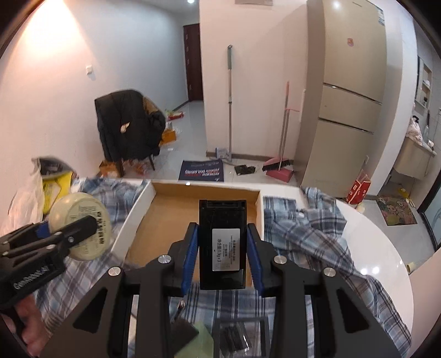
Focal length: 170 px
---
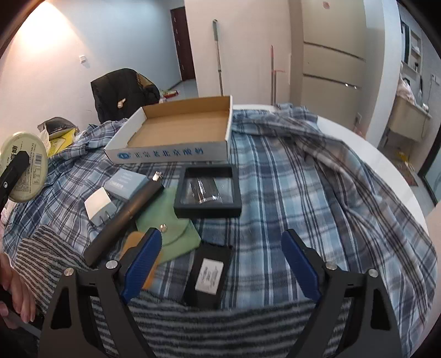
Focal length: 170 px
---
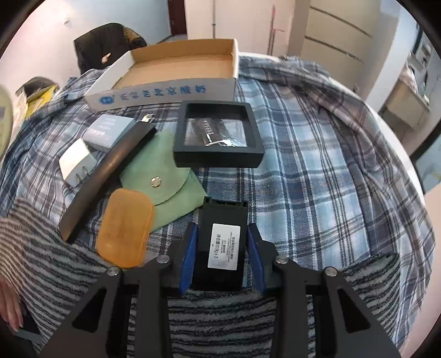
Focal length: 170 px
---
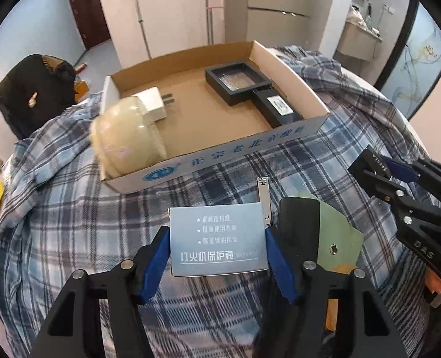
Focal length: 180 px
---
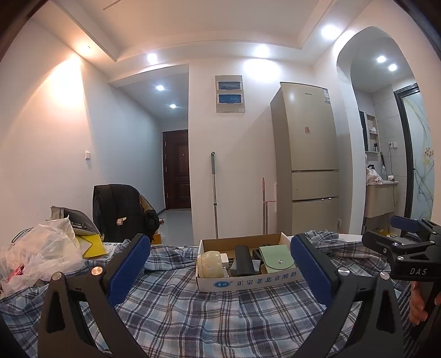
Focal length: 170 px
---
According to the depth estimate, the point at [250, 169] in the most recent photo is 5.9 ft from the camera.
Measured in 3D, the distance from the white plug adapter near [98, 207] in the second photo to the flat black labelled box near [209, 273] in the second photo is 0.6 ft.
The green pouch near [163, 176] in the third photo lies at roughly 0.5 ft from the camera.
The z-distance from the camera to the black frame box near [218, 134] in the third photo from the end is 0.5 ft.
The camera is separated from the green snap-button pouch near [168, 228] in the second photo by 0.6 ft.
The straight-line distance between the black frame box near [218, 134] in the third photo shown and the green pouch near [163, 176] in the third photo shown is 0.2 ft.
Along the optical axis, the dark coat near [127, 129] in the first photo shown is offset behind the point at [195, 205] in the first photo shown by 2.9 ft.
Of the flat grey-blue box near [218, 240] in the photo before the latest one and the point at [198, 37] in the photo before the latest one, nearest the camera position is the flat grey-blue box near [218, 240] in the photo before the latest one.
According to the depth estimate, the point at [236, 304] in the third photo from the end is 0.3 ft from the camera.
